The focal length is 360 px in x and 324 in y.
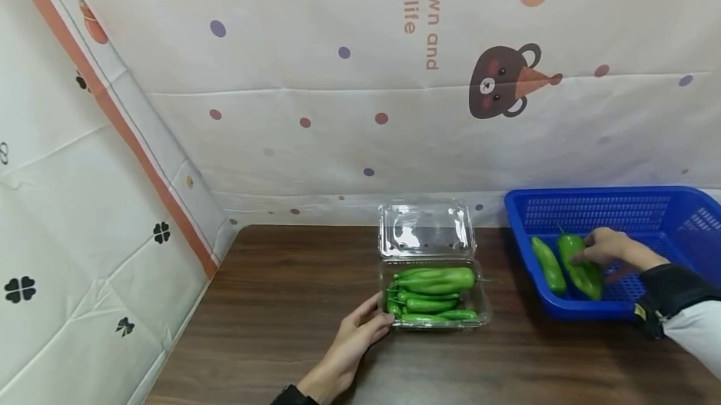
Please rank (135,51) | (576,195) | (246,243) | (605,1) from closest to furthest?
(605,1)
(135,51)
(576,195)
(246,243)

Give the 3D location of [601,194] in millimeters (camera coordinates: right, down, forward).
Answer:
(444, -17, 643)

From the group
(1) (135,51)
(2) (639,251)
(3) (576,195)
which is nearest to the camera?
(2) (639,251)

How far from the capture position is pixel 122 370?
55.5 cm

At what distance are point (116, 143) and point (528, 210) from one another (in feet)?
2.211

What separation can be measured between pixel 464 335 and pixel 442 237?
0.186 m

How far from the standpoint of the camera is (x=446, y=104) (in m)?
0.502

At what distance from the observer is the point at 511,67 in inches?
17.76

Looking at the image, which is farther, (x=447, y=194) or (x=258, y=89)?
(x=447, y=194)

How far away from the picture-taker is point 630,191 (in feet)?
2.064

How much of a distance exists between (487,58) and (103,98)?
490mm

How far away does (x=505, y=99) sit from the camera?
0.491 metres

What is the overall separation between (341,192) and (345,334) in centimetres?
28.4

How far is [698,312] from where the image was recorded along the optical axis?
13.75 inches

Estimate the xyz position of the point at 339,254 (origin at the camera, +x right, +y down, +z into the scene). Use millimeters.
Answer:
(-43, 118, 758)

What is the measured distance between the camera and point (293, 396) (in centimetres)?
44.8

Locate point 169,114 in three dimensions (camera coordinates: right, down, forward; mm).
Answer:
(-304, -157, 566)

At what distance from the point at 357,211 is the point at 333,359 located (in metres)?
0.334

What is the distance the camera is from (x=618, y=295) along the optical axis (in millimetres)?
488

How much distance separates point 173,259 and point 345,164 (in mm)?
344

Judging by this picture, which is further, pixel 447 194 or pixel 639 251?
pixel 447 194

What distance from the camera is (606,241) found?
472 mm

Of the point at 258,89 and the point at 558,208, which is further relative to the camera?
the point at 558,208
